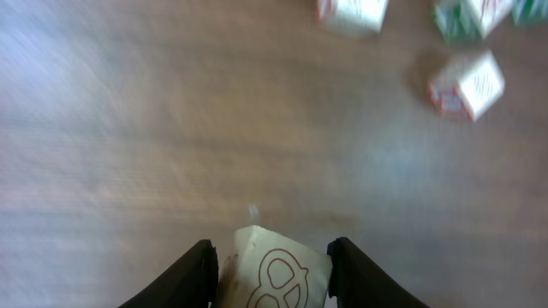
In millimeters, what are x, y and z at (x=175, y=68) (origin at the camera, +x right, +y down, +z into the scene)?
(-60, -52, 166)

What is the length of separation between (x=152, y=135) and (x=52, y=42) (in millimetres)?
70

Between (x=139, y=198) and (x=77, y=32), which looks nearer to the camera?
(x=77, y=32)

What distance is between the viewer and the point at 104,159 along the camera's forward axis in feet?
0.551

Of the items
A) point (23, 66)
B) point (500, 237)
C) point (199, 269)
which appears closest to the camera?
point (199, 269)

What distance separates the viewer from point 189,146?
17.9cm

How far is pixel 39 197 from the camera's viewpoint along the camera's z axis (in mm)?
165

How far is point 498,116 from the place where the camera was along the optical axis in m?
0.234

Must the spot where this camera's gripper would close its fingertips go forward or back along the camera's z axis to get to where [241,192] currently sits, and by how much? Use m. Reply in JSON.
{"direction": "forward", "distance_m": 0.099}

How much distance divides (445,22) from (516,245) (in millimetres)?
237

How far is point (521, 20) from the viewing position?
215mm

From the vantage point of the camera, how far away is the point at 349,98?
0.197 m

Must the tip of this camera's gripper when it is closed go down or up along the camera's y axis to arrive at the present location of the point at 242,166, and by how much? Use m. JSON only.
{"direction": "up", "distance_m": 0.026}

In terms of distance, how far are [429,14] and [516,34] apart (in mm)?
85

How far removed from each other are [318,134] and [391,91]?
64 mm

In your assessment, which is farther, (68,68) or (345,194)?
(345,194)

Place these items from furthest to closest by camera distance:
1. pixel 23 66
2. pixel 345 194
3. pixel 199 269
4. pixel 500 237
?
pixel 500 237 > pixel 345 194 > pixel 23 66 > pixel 199 269

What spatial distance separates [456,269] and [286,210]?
0.190 metres

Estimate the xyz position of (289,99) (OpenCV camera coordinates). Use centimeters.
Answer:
(1.0, -3.7, 18.7)

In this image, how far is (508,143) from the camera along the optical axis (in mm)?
244

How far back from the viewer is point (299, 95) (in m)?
0.188

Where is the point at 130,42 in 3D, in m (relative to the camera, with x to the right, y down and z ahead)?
(-0.082, -0.064, 0.157)

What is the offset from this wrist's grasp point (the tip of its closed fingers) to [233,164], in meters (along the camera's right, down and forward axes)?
(-0.027, -0.027, 0.093)

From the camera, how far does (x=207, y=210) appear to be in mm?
192

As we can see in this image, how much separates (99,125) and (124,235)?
0.073 meters

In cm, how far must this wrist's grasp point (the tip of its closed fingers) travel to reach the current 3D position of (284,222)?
11.5
